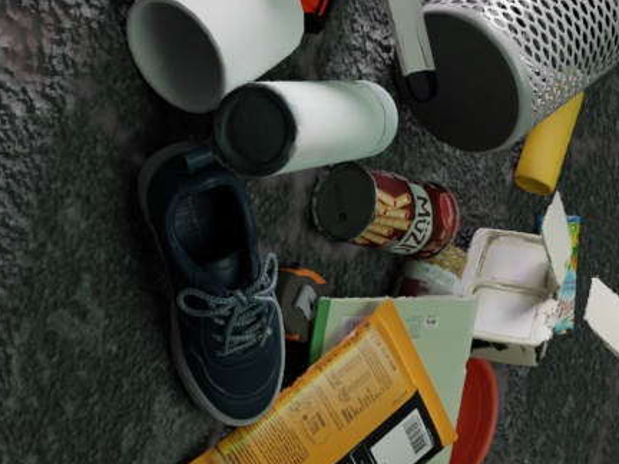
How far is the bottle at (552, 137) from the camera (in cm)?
136.8
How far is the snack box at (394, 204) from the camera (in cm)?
113.2
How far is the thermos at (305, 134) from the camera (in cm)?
99.6
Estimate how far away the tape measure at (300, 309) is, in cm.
107.2
